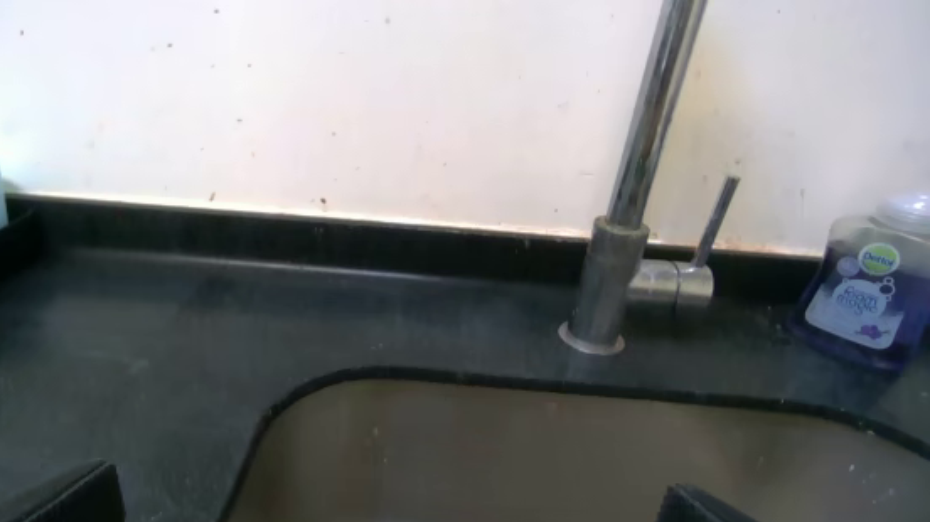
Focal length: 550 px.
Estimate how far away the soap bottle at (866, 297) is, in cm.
38.7
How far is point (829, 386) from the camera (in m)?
0.386
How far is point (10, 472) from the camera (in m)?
0.294
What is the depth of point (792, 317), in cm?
45.9
